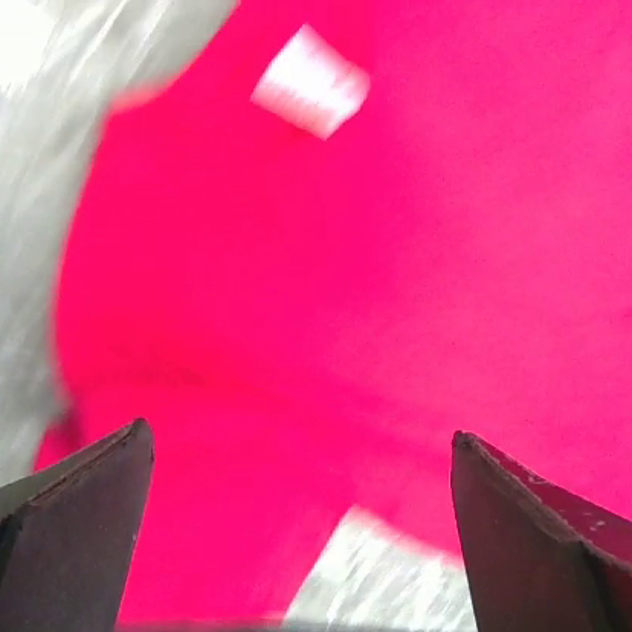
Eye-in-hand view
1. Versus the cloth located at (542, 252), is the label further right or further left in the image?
left
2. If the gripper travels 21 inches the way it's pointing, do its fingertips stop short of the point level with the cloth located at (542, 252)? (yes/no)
No
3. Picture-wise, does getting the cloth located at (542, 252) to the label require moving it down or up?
up
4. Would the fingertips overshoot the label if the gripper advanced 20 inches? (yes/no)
Yes
